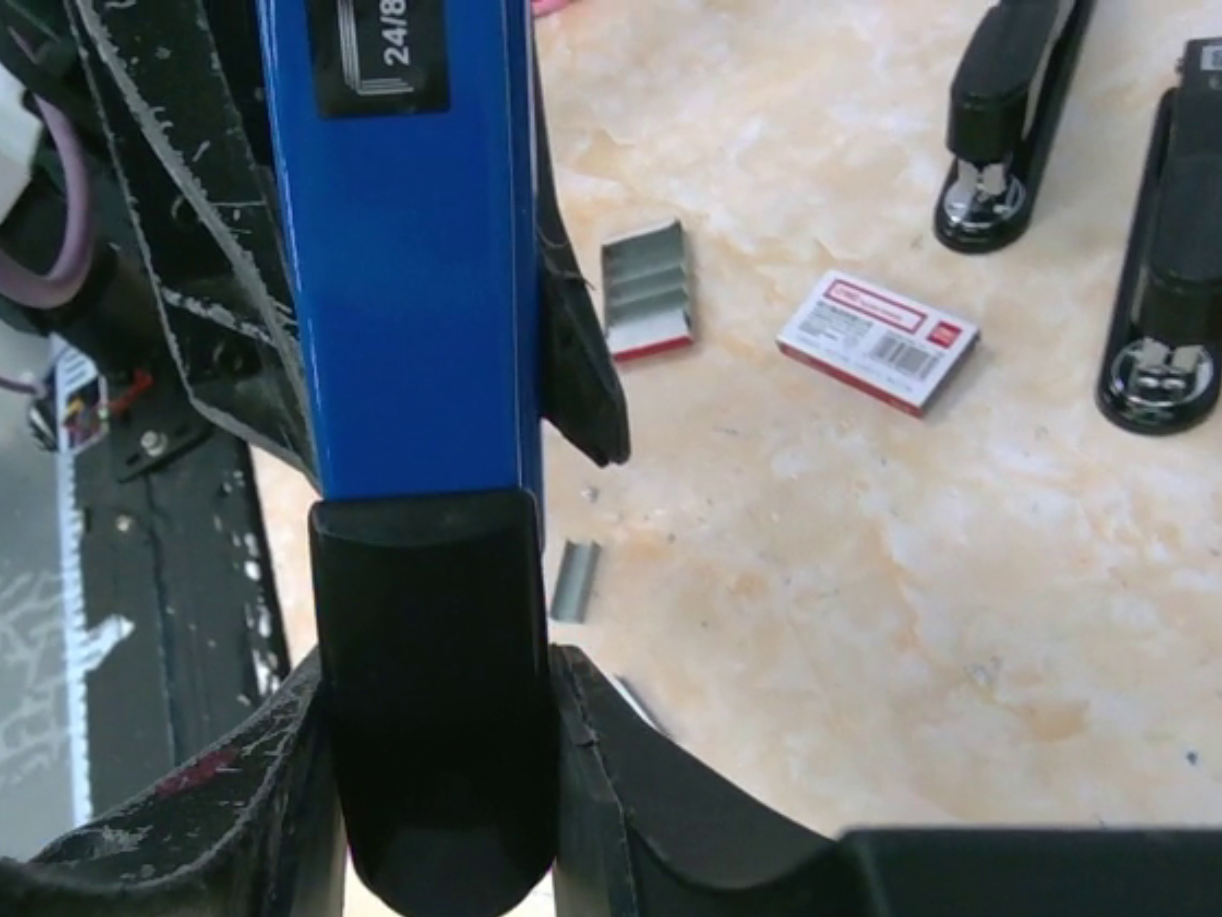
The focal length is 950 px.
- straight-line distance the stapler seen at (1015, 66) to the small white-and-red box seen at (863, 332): 10.5 cm.
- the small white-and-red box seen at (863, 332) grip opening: 4.3 cm.
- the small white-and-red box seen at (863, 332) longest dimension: 6.7 cm.
